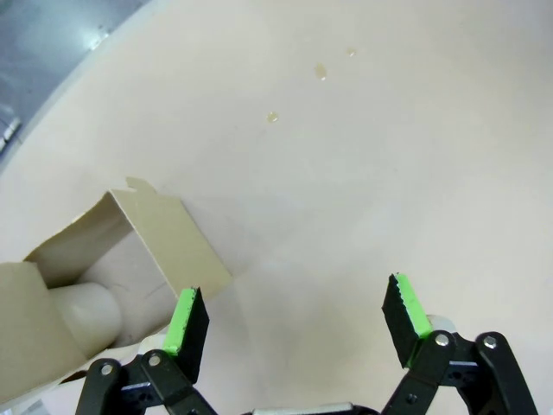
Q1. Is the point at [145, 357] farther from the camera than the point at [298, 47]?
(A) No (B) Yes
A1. A

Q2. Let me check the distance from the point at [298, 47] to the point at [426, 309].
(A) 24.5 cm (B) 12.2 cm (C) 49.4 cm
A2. A

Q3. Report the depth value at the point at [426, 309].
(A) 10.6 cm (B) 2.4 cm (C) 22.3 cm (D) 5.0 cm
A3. C

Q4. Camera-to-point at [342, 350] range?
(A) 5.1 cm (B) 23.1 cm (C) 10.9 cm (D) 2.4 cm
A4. B

